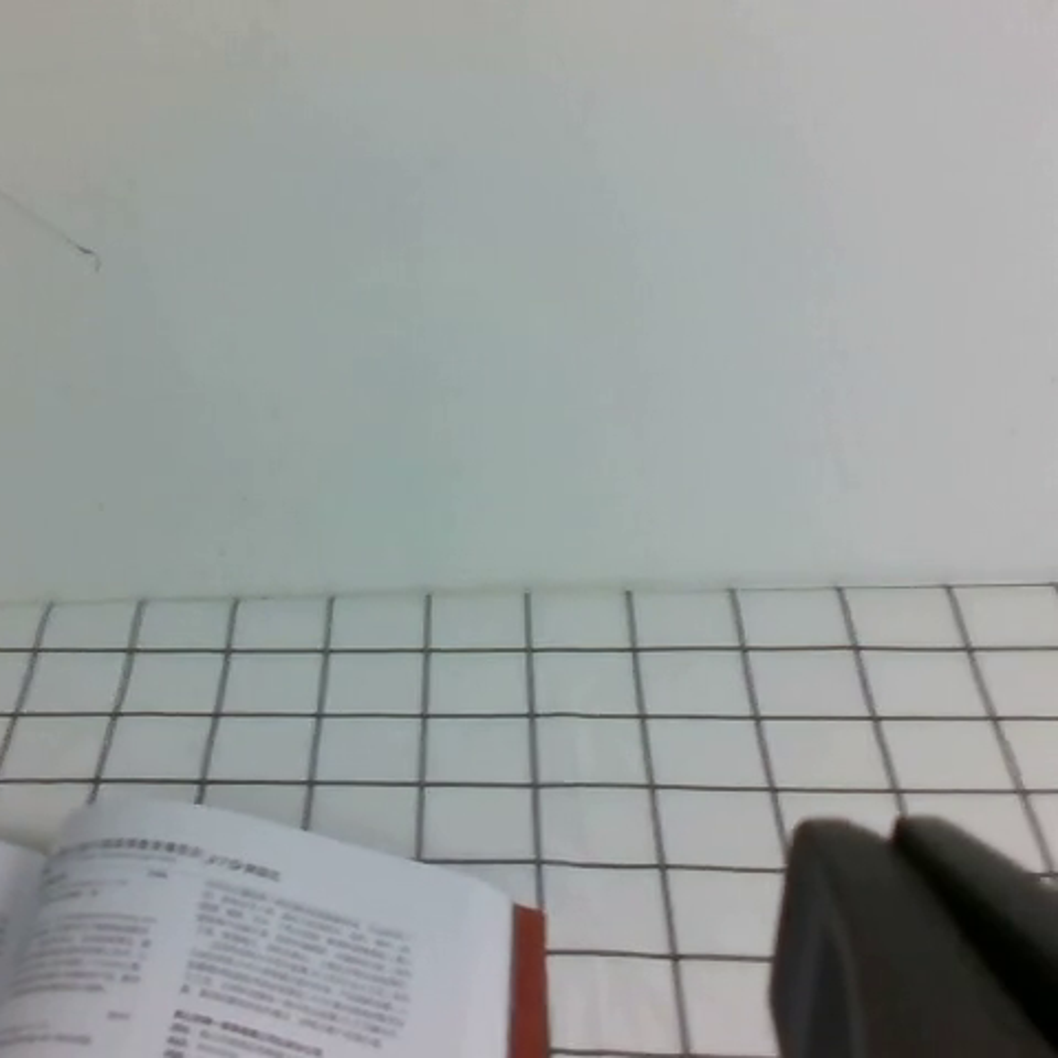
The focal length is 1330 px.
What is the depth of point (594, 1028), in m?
0.480
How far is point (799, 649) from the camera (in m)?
0.606
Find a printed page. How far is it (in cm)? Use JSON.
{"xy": [192, 931], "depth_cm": 50.4}
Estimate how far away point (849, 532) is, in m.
0.607
